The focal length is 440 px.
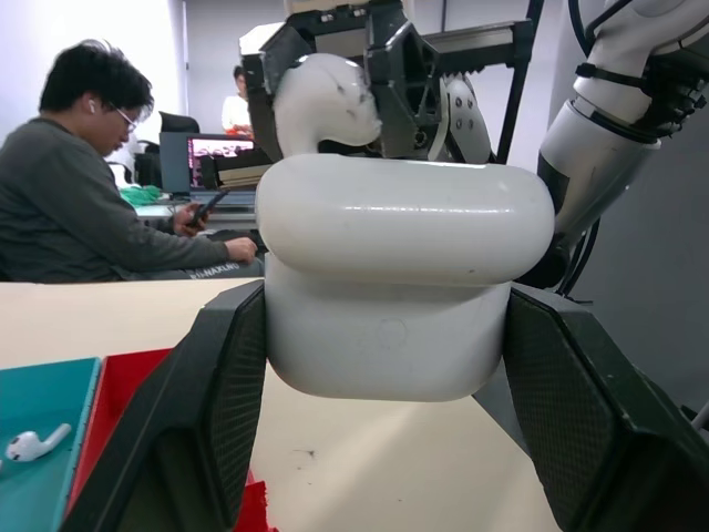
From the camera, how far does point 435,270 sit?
0.258 ft

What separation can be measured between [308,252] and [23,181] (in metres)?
1.03

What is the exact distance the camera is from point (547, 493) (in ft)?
0.24

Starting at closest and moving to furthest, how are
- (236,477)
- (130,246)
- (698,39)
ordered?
(236,477), (698,39), (130,246)

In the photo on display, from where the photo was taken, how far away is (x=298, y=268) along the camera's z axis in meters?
0.08

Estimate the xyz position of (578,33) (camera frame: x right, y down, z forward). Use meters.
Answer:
(0.156, -0.162, 0.297)

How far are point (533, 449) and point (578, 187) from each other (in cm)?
28.5

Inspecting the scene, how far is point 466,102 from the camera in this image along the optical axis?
0.708 feet

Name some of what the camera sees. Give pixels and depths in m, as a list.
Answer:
- white case (404, 276): 0.080 m

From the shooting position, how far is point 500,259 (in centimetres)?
7.7

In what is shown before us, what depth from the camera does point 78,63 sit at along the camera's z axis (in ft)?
3.19

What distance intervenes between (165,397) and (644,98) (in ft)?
1.04

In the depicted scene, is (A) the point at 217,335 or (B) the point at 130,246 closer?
(A) the point at 217,335

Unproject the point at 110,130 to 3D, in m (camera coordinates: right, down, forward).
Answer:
(-0.574, -0.326, 1.027)

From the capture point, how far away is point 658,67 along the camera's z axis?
0.834 feet

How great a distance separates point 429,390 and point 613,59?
0.28 meters

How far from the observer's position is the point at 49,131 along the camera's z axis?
89.7 centimetres

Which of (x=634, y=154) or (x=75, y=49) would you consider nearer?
(x=634, y=154)
